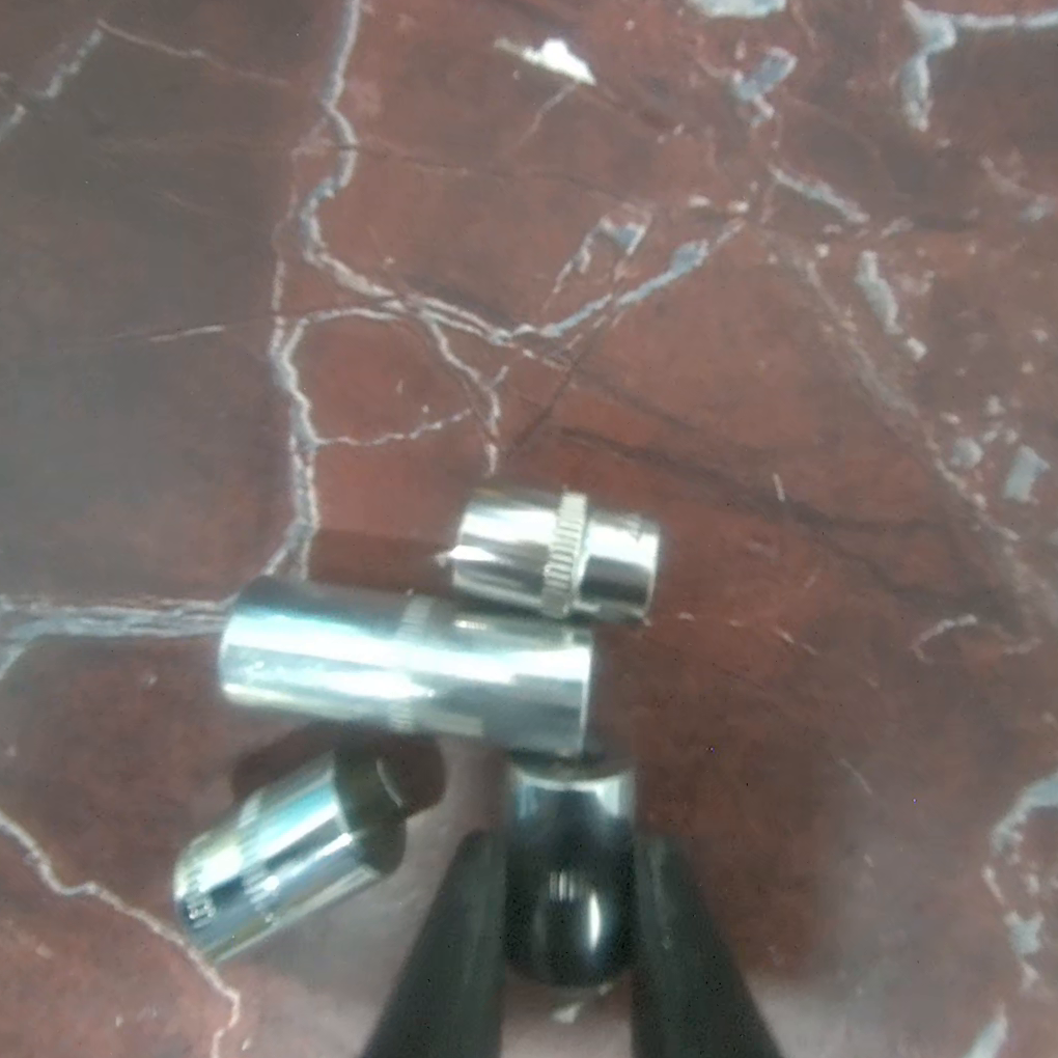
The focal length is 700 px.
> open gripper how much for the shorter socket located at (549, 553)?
0.015 metres
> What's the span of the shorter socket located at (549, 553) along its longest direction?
0.026 metres
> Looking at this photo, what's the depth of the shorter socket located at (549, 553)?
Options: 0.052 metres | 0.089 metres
0.089 metres
